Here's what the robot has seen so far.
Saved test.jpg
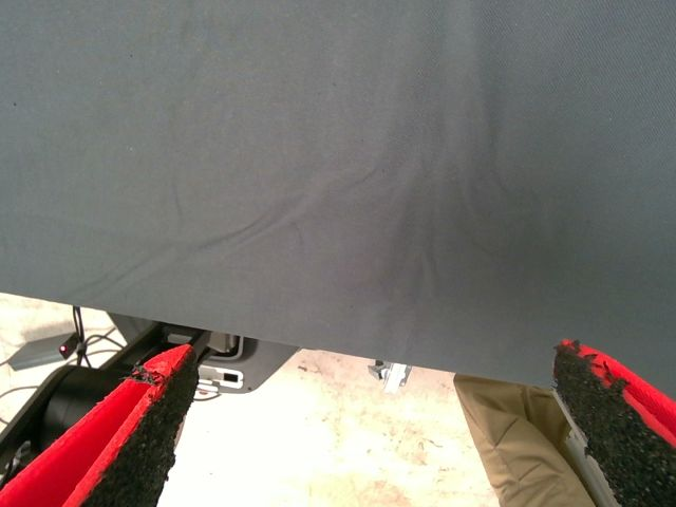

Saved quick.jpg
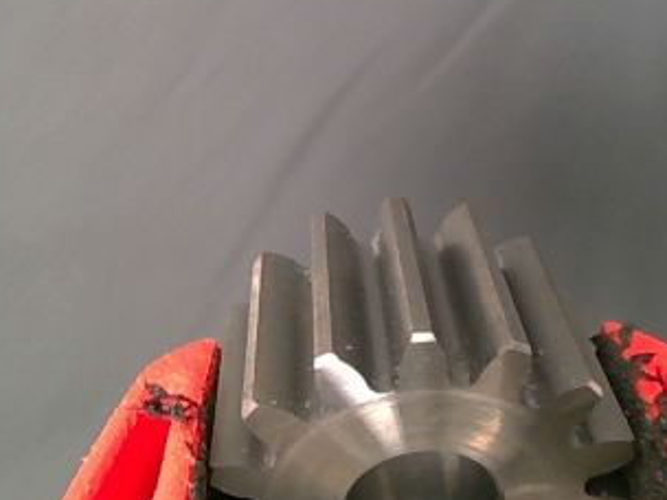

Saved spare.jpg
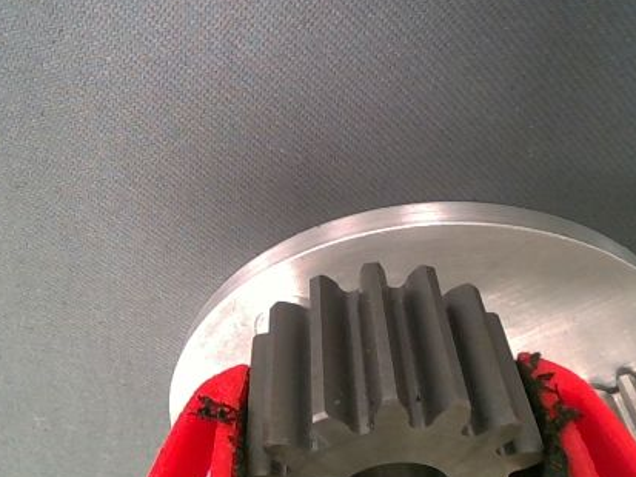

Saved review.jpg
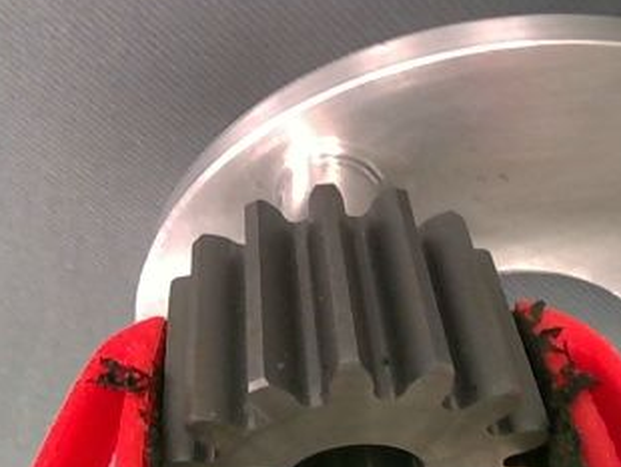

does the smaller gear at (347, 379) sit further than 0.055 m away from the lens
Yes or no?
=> yes
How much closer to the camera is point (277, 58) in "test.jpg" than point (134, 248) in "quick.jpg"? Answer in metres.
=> 0.081 m
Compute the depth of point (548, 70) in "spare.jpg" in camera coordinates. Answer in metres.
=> 0.107 m
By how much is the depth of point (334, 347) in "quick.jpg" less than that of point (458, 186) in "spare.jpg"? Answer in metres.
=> 0.043 m
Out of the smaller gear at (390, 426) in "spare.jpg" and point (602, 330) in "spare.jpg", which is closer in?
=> the smaller gear at (390, 426) in "spare.jpg"
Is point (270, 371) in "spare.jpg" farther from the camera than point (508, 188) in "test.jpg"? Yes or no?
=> no
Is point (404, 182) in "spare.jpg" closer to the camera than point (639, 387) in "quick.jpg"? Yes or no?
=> no
